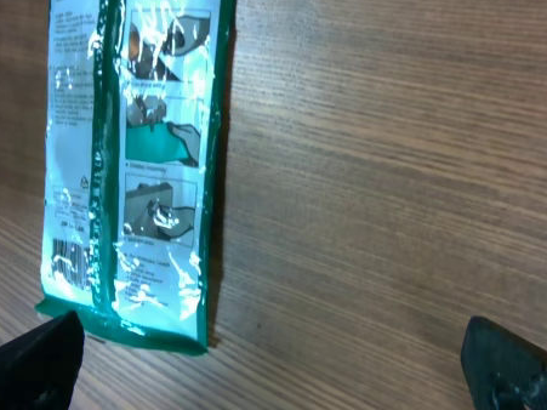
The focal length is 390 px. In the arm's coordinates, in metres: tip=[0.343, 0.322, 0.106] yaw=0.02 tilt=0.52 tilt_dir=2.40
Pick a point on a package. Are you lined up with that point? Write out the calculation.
Package: at (140, 23)
Where the gripper would land: (361, 243)
Gap right in the picture ≈ -0.125 m
Gap up in the picture ≈ 0.121 m
Picture right, in the arm's axes = (cos(yaw), sin(yaw)) = (cos(0.02), sin(0.02)) = (1.000, 0.020)
Picture up, in the arm's axes = (-sin(yaw), cos(yaw)) = (-0.020, 1.000)
Move = gap right · picture right + gap up · picture up = -0.125 · (1.000, 0.020) + 0.121 · (-0.020, 1.000) = (-0.127, 0.118) m
Target = tip + move = (0.343, 0.322) + (-0.127, 0.118) = (0.216, 0.440) m
Length of the move = √((-0.127)² + 0.118²) = 0.173 m
Lined up (within 0.02 m)? 0.173 ≥ 0.02, so no
